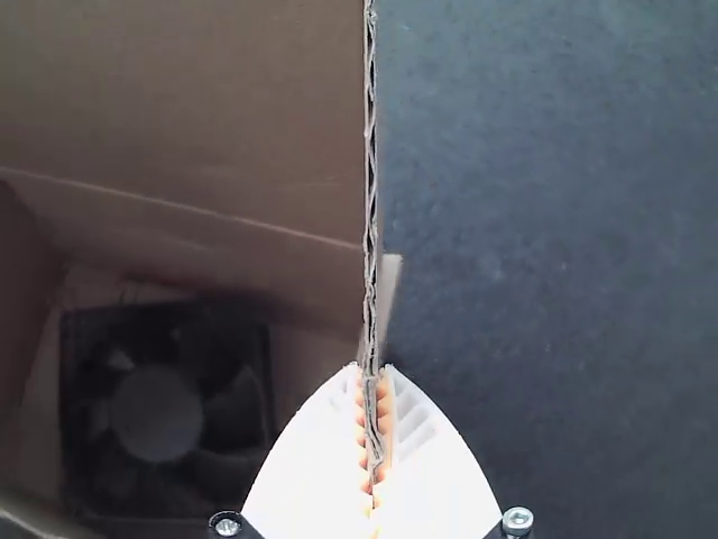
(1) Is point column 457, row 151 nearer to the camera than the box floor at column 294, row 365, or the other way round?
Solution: box floor at column 294, row 365
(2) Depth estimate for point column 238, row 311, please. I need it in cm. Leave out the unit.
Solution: 27.9
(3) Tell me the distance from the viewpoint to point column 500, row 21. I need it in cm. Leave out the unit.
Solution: 39.3
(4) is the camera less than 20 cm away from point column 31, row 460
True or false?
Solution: False.
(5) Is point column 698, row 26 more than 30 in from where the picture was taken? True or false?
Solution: False.
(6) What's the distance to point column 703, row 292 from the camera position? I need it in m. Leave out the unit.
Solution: 0.303
